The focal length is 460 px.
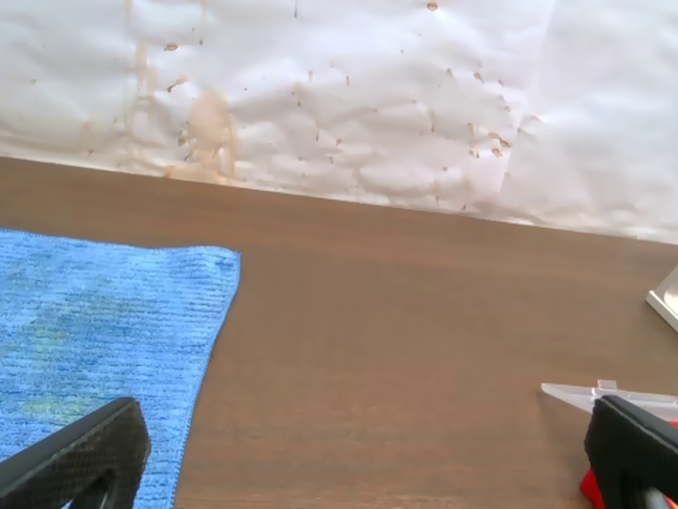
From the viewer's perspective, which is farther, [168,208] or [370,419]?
[168,208]

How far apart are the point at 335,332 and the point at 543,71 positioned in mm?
431

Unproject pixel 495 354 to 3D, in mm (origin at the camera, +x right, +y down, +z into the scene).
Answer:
(135, 86, 391)

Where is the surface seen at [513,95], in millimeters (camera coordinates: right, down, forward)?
(223, -203, 575)

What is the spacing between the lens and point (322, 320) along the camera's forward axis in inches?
15.69

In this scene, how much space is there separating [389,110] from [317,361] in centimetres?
35.6

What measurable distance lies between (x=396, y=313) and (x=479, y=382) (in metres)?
0.099

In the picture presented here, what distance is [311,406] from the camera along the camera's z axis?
315mm

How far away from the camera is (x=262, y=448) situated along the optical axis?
28.1 cm

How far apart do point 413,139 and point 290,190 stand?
17.7cm

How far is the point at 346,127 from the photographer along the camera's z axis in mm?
588

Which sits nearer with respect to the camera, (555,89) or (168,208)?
(168,208)

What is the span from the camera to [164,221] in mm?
506

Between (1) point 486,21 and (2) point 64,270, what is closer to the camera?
(2) point 64,270

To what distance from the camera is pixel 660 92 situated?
580 mm

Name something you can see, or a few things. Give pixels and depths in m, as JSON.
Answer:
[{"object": "wall", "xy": [339, 99], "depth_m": 0.572}, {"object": "cloth", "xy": [43, 355], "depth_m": 0.317}]

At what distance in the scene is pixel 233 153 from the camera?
601 mm

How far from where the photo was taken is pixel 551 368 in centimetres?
38.6
